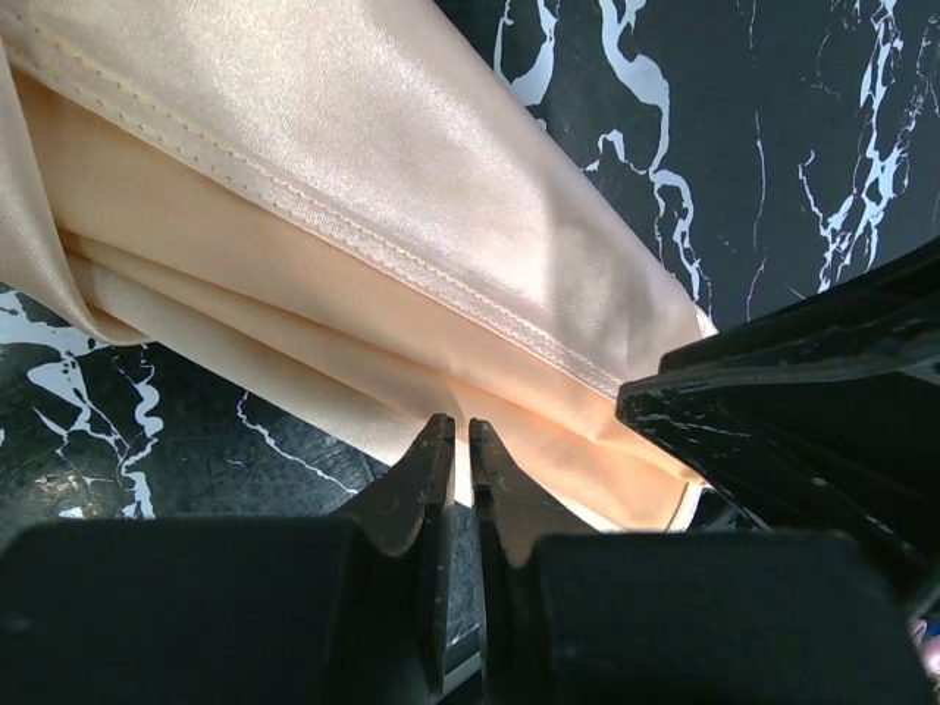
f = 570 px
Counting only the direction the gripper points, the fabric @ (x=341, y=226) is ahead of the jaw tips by 0.022 m.
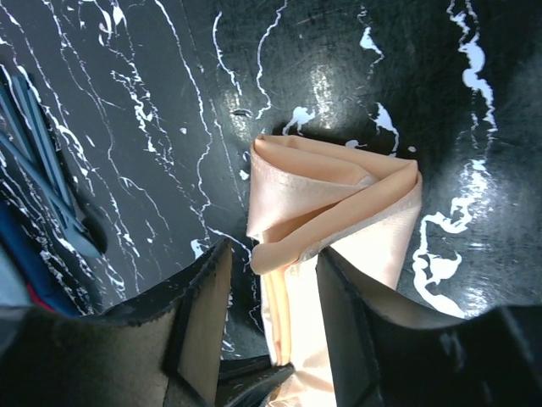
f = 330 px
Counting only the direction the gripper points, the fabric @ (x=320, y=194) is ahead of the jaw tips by 0.020 m.
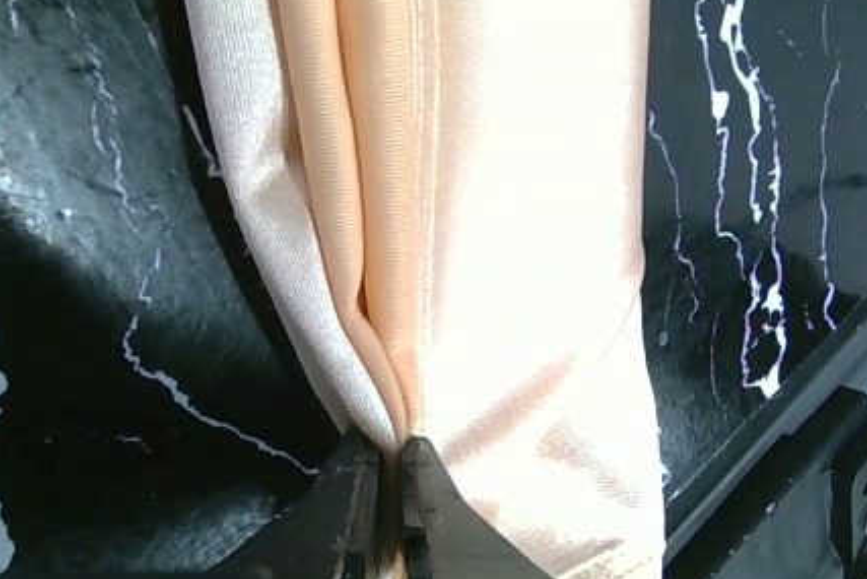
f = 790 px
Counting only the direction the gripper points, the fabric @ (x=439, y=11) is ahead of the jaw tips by 0.039 m.
